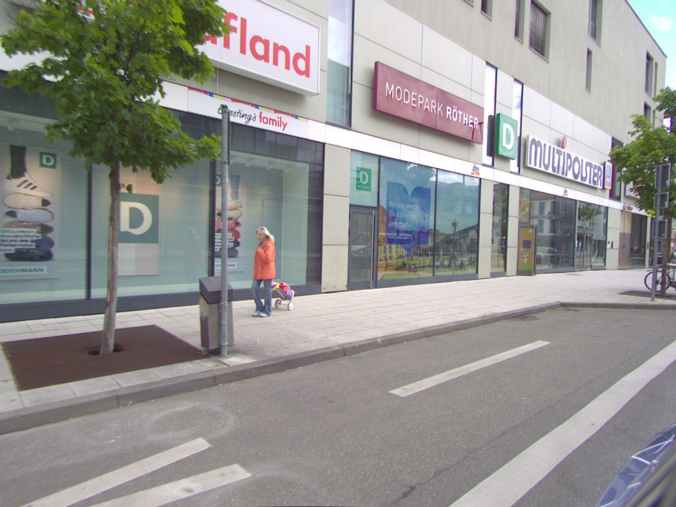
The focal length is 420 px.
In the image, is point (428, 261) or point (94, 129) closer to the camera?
point (94, 129)

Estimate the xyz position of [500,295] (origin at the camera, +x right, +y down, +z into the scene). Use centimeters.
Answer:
(441, 111, 1182)

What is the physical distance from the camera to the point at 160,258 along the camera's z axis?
8.95 meters

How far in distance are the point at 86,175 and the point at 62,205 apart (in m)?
1.03

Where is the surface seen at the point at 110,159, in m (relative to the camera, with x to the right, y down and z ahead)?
(-2.81, -1.11, 4.99)

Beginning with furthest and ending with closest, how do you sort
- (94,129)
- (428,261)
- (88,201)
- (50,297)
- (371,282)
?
(428,261) > (371,282) > (88,201) > (50,297) > (94,129)

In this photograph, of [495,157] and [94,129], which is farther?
[495,157]

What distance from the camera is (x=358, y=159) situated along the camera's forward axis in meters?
11.4

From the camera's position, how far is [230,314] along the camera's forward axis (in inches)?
291

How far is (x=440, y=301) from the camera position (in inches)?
406

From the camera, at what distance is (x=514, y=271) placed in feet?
58.9

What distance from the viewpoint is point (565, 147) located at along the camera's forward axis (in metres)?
20.7

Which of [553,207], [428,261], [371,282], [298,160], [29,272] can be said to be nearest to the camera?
[29,272]

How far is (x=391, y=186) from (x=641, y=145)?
803 centimetres

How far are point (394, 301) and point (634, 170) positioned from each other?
9.54 m

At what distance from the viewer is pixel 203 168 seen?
955cm

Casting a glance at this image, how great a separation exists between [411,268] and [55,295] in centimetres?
946

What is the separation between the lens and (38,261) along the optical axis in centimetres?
721

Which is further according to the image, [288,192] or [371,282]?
[371,282]

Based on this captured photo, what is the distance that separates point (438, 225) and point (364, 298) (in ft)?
17.5

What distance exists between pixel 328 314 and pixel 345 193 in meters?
4.05

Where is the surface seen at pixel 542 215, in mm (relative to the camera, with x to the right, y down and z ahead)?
(9990, -1789, 21296)

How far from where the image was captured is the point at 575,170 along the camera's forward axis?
21.8 meters
